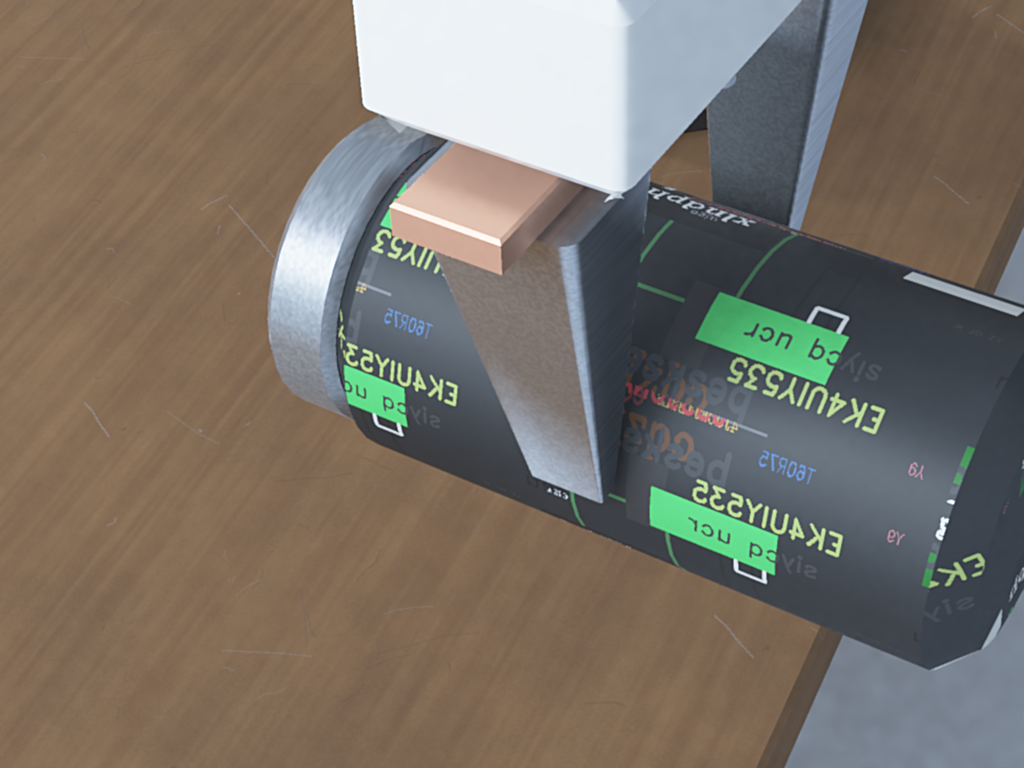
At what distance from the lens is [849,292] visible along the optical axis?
34.6 cm

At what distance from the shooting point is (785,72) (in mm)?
365

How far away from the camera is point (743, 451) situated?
341mm

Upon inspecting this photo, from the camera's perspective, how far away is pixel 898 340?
337 millimetres

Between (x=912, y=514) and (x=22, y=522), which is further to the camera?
(x=22, y=522)

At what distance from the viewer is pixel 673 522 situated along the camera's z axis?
35.3 centimetres

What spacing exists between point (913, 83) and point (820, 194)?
0.072 meters

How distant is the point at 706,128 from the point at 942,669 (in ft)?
2.565

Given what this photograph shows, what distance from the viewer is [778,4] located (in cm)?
30.5

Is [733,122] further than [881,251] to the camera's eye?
No

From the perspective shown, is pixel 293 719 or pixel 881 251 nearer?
pixel 293 719

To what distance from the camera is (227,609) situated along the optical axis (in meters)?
0.600

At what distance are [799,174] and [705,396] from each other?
5.6cm

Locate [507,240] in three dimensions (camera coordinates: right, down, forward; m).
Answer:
(-0.001, -0.019, 0.283)

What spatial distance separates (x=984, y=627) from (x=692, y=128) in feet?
1.342

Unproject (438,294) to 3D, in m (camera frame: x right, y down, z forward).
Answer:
(-0.013, -0.015, 0.364)

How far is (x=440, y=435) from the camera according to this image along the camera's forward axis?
373mm
